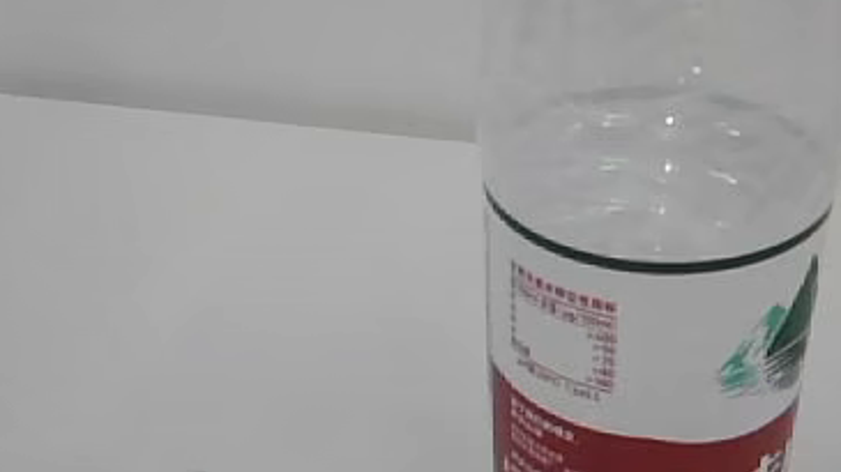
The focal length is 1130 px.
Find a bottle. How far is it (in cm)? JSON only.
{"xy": [669, 42], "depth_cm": 16.6}
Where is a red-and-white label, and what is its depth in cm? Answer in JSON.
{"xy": [643, 381], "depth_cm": 18.9}
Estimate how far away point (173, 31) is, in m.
0.49
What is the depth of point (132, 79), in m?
0.51
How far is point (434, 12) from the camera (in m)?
0.46
